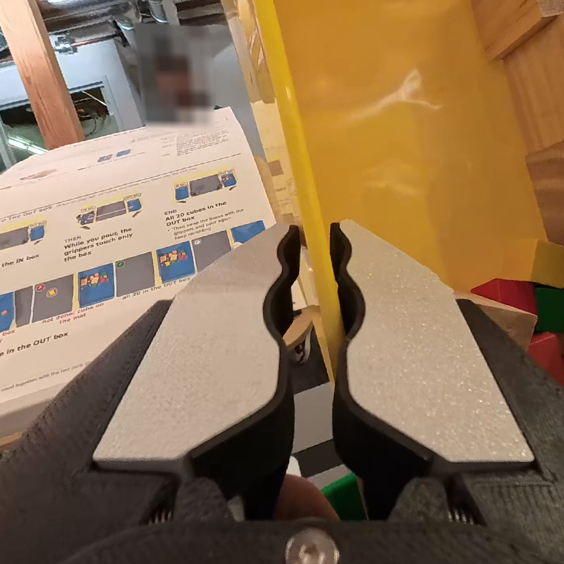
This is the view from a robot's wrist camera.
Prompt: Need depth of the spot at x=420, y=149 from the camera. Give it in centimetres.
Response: 19.1 centimeters

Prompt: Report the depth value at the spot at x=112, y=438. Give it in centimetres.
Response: 7.0 centimeters

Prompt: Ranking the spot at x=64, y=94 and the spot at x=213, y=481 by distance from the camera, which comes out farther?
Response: the spot at x=64, y=94

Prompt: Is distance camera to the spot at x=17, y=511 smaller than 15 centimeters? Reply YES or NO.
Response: YES

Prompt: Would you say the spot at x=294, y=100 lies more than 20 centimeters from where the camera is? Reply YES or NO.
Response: NO

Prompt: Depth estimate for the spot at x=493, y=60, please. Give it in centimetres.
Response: 19.5 centimeters

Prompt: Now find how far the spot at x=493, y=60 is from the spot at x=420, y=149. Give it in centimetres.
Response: 6.1 centimeters

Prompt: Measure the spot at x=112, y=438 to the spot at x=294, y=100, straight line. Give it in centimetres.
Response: 8.2 centimeters

